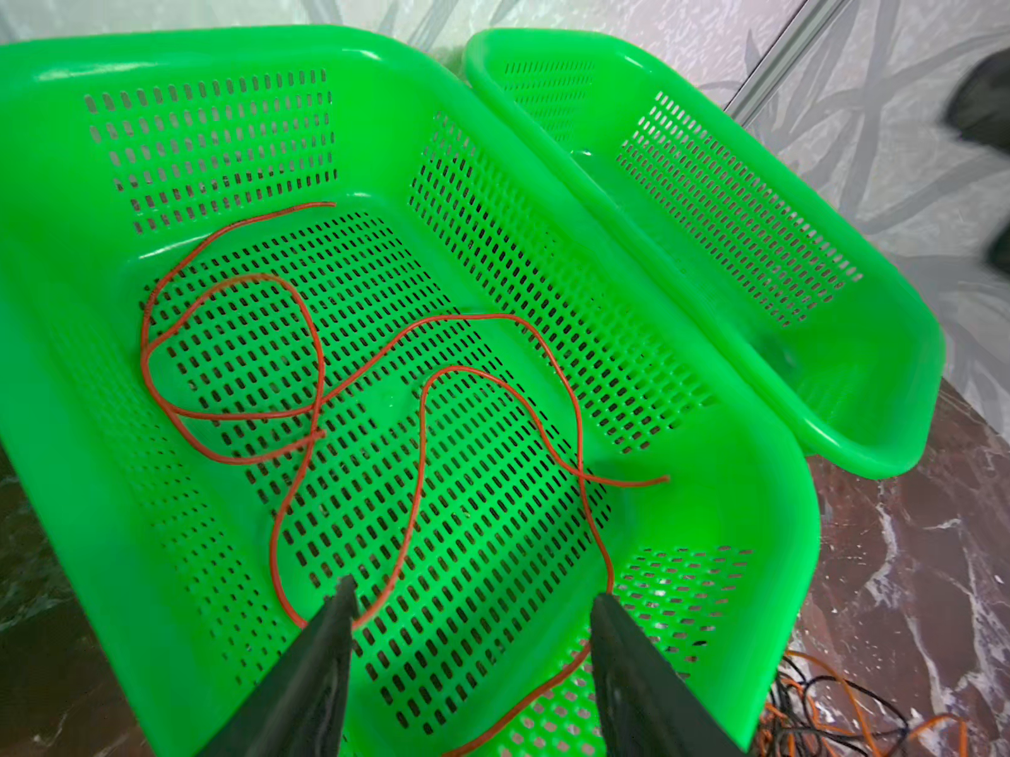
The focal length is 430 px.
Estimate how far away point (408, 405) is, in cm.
26.0
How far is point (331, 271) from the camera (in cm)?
29.5
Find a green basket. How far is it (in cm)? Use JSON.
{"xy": [799, 301], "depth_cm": 39.6}
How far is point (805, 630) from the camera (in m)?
0.278
